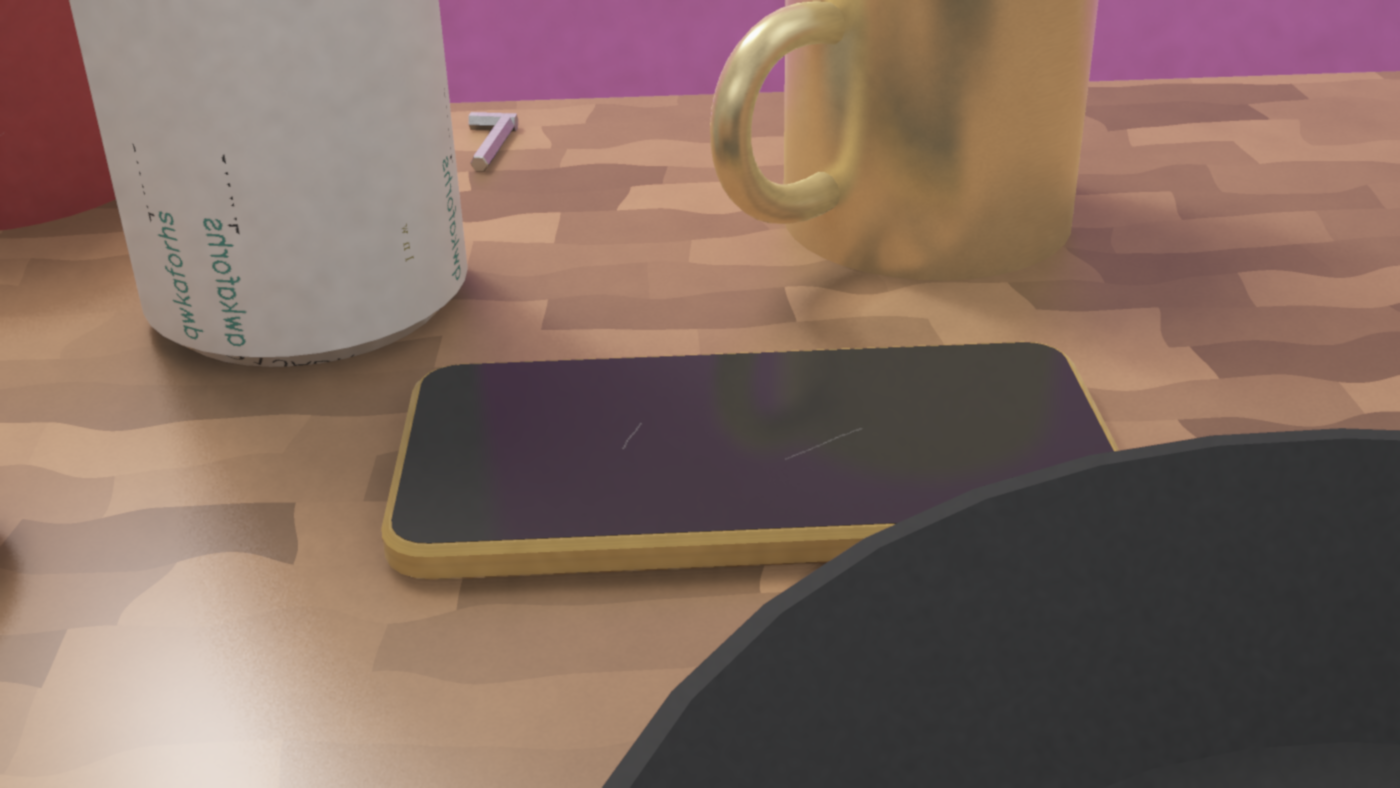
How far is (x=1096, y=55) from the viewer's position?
0.657 metres

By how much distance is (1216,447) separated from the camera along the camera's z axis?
0.235m

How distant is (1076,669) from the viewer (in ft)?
0.750

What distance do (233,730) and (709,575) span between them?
0.289 feet

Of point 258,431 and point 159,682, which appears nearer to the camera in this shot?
point 159,682

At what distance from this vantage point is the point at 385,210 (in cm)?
33.9

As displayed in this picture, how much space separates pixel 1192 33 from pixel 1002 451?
0.419 metres

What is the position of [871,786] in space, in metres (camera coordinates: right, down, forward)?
(0.024, 0.054, 0.208)

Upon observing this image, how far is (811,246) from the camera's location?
1.310 feet

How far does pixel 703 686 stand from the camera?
0.190 meters

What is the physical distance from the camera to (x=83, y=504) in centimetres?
30.6

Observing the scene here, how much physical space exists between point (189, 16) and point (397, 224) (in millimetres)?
64

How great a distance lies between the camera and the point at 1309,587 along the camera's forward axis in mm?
236

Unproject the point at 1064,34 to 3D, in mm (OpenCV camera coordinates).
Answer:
(87, -86, 361)

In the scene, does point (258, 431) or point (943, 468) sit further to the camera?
point (258, 431)

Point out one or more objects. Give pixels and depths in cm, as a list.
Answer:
- phone (715,454): 30.2 cm

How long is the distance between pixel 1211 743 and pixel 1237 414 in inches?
4.38

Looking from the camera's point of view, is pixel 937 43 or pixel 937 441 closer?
pixel 937 441
